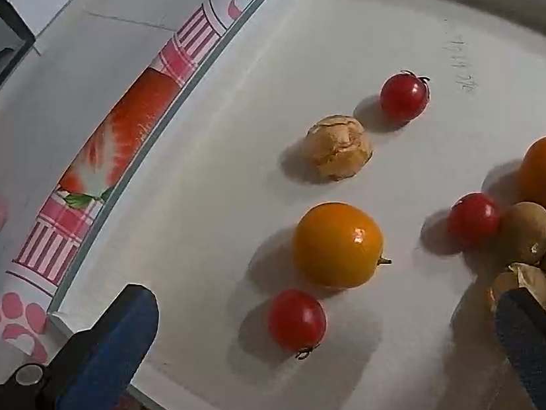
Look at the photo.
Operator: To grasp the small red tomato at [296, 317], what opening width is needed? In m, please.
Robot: 0.02
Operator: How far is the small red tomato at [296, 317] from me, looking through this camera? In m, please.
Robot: 0.15
